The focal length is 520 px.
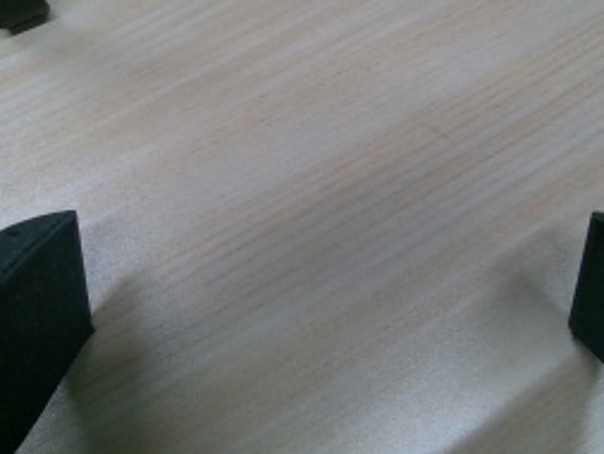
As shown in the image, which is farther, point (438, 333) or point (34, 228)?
point (438, 333)

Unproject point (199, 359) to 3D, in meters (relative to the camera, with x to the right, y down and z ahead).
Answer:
(-0.019, 0.025, 0.098)

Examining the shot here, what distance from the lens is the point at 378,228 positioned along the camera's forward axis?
4.33 inches

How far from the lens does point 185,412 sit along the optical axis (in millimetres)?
94

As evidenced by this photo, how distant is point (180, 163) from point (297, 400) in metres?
0.056

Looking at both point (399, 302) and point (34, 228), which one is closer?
point (34, 228)

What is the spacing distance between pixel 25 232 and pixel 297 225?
5.3cm

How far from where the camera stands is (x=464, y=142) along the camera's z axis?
0.119 m

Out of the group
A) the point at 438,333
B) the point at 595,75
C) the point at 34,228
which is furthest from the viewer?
the point at 595,75

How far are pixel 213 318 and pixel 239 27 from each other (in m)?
0.075

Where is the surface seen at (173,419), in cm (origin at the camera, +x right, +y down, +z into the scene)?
(-2.3, 3.5, 9.4)

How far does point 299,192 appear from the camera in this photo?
11.3 cm

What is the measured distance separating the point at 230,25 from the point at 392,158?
0.182 ft

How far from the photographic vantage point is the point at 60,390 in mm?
95

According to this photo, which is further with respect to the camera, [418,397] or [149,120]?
[149,120]

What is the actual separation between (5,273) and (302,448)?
0.057 metres

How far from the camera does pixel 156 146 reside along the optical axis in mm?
116

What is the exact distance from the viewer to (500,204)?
113mm

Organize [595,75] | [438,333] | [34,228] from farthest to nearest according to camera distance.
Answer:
[595,75] → [438,333] → [34,228]

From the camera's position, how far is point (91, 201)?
0.362ft

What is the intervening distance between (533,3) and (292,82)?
69 millimetres

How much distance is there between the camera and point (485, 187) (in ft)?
0.375

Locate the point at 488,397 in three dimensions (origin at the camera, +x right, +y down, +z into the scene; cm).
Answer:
(3.4, 3.1, 9.7)
